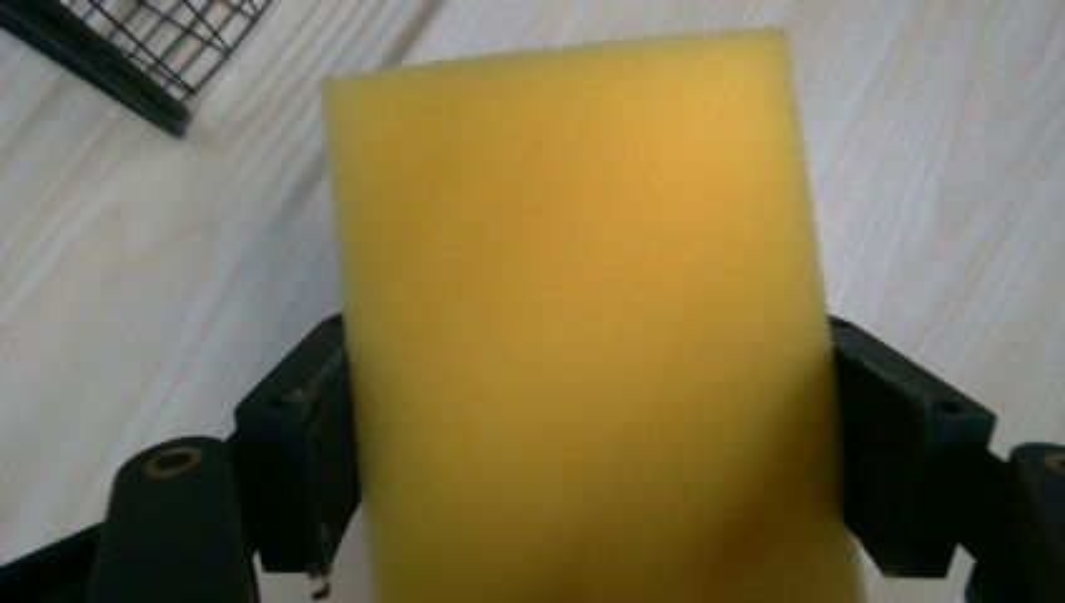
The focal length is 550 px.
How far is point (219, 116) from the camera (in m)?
0.140
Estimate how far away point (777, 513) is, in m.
0.076
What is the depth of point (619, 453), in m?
0.073
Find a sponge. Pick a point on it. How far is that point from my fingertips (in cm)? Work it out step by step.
Where the fingertips would meet: at (579, 338), depth ≈ 11.4 cm
Sponge: at (578, 327), depth ≈ 7.2 cm
Ahead = object depth - fingertip depth = 7.2 - 11.4 = -4.2 cm
Right of the fingertips ≈ -0.4 cm
Down from the fingertips ≈ -0.4 cm
Straight-line distance = sqrt(ahead^2 + right^2 + down^2) = sqrt((-4.2)^2 + (-0.4)^2 + (-0.4)^2) = 4.2 cm
